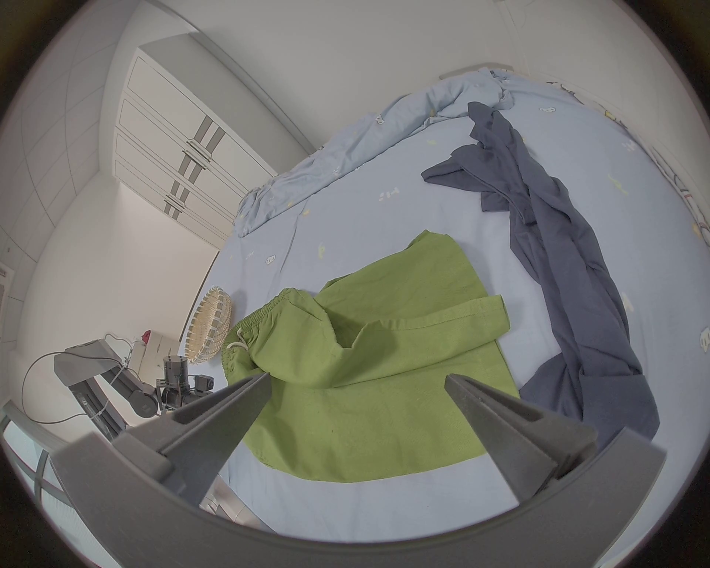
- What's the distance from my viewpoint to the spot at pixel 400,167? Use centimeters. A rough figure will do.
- Approximately 44cm.
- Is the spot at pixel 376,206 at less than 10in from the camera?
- No.
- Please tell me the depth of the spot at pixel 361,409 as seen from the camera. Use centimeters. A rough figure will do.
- Approximately 22cm.
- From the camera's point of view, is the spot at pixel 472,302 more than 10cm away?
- Yes.
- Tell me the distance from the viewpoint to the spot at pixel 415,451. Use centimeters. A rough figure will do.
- Approximately 16cm.
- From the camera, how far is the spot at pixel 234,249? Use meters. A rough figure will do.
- Approximately 0.95m.
